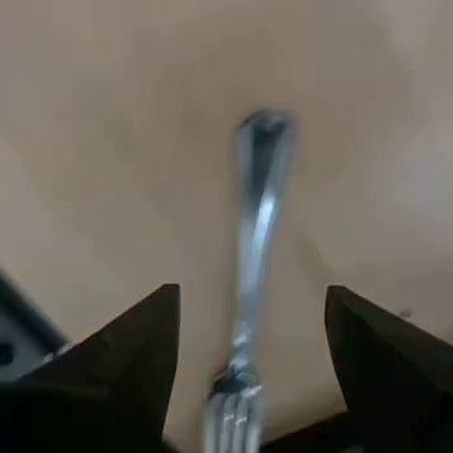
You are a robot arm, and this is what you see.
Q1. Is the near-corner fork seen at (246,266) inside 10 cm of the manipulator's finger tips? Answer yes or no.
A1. Yes

